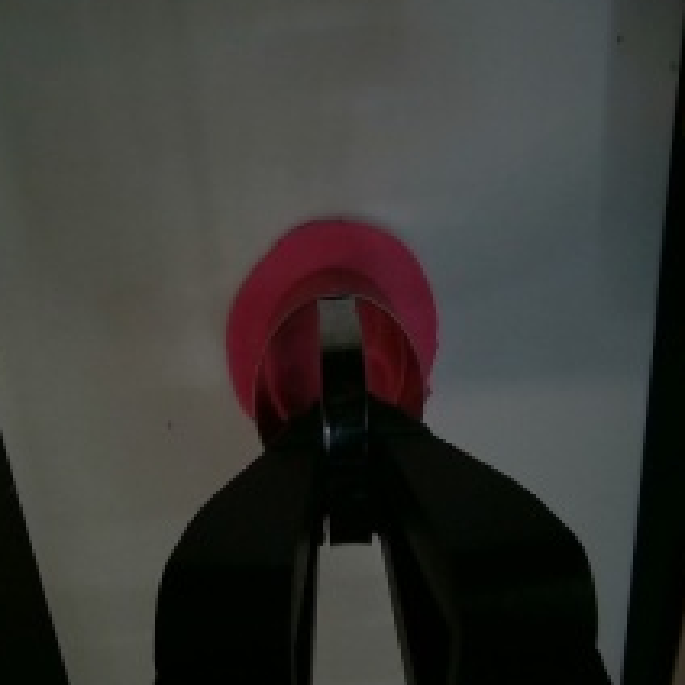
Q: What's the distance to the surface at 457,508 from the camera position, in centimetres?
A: about 8 cm
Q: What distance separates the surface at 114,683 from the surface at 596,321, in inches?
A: about 11 in
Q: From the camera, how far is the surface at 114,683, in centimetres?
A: about 25 cm
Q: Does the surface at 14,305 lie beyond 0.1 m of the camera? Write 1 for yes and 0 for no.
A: 1
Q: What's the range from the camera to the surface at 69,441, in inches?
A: about 9 in
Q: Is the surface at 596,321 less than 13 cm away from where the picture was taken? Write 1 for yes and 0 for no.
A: 0
